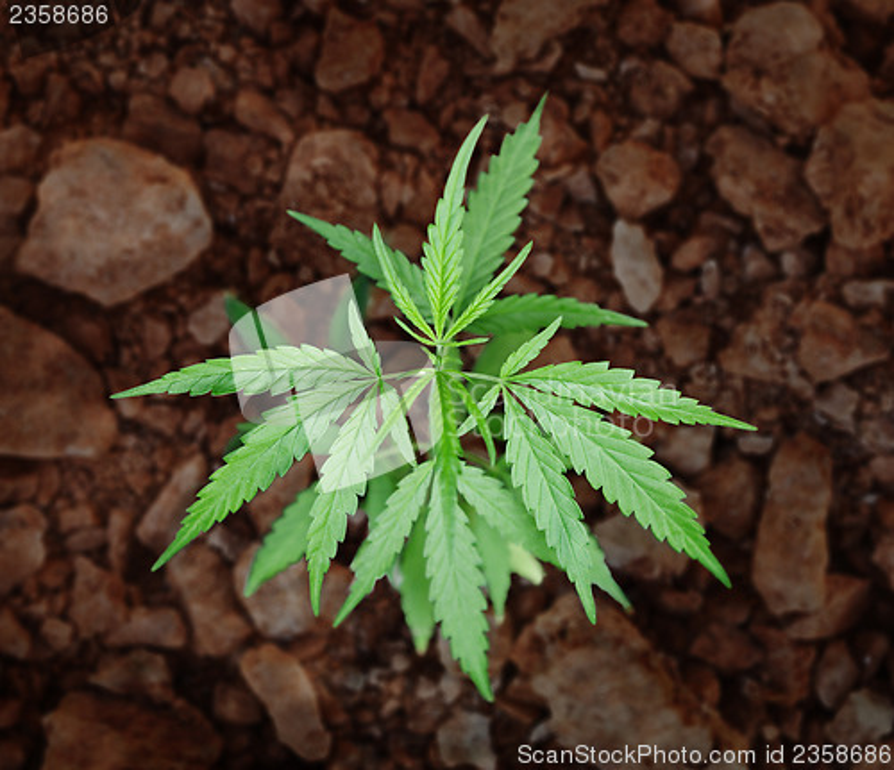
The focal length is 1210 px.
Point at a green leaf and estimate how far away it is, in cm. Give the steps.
Location: (456, 576)
Opposite edges: (438, 458), (487, 699)
Apparent size = √((487 - 438)² + (699 - 458)²) = 246 px
Physical size ≈ 4.8 cm
Distance from the camera = focal length × physical size / apparent size = 1210 × 4.8 / 246 = 23.6 cm
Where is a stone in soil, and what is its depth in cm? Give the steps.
Location: (615, 683)
Opposite edges: (522, 631), (714, 744)
Apparent size = √((714 - 522)² + (744 - 631)²) = 223 px
Physical size ≈ 5.7 cm
Distance from the camera = focal length × physical size / apparent size = 1210 × 5.7 / 223 = 30.9 cm
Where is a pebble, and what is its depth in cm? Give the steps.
Location: (113, 229)
Opposite edges: (27, 240), (202, 204)
Apparent size = √((202 - 27)² + (240 - 204)²) = 179 px
Physical size ≈ 4.6 cm
Distance from the camera = focal length × physical size / apparent size = 1210 × 4.6 / 179 = 31.1 cm
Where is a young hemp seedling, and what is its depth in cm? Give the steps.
Location: (444, 467)
Opposite edges: (117, 397), (744, 424)
Apparent size = √((744 - 117)² + (424 - 397)²) = 628 px
Physical size ≈ 12.3 cm
Distance from the camera = focal length × physical size / apparent size = 1210 × 12.3 / 628 = 23.7 cm
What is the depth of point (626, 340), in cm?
32.5
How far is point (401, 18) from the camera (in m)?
0.32
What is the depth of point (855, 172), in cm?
31.3
